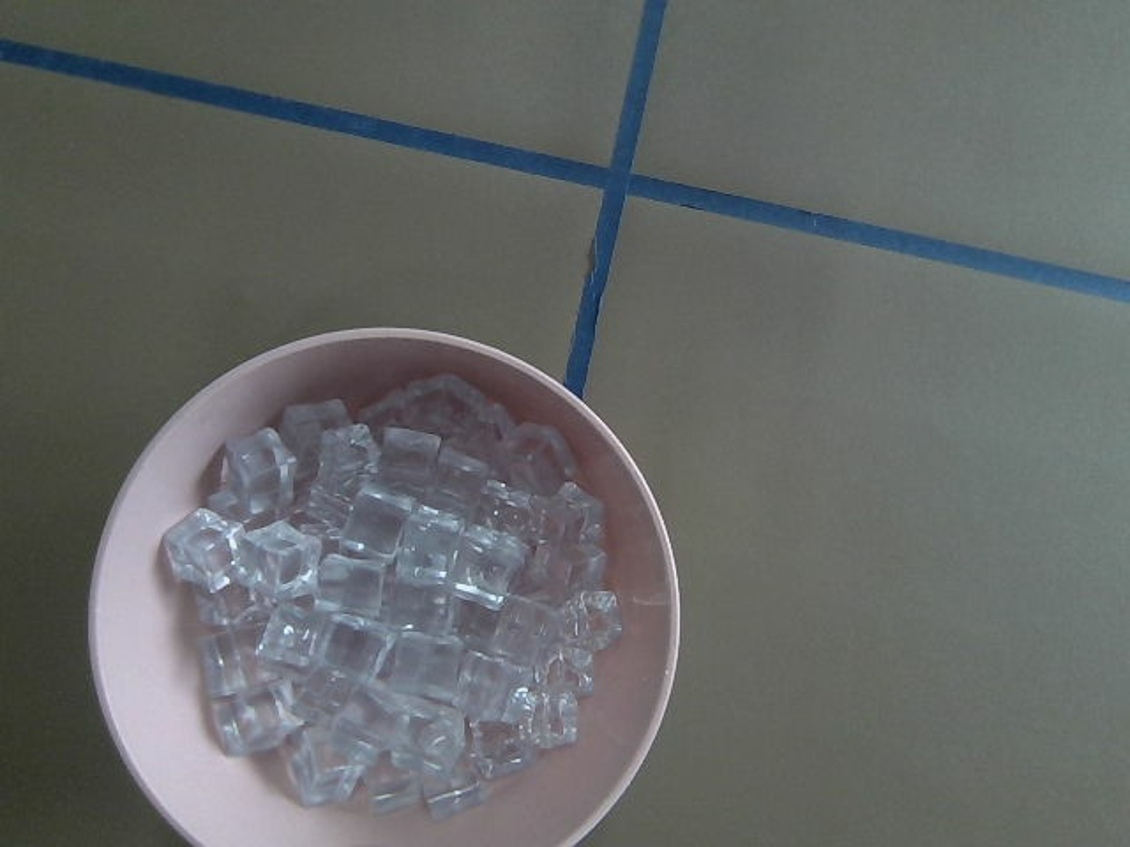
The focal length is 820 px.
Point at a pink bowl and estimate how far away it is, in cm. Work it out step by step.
Pixel: (225, 802)
Edge pixels: (92, 587), (677, 587)
Span in pixels = 677 - 92 = 585 px
Real span ~ 20.2 cm
Distance from the camera = focal length * real span / span in pixels = 820 * 20.2 / 585 = 28.3 cm
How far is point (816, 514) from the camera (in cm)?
38.4
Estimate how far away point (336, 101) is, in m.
0.380
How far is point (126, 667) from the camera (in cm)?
29.0
